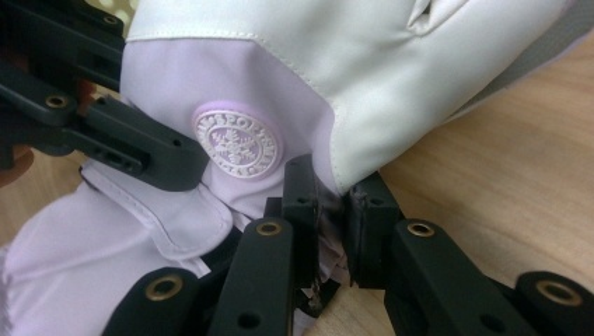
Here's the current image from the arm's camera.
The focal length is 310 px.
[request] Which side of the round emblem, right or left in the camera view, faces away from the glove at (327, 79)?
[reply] left
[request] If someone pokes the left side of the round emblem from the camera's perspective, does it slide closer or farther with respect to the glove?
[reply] closer
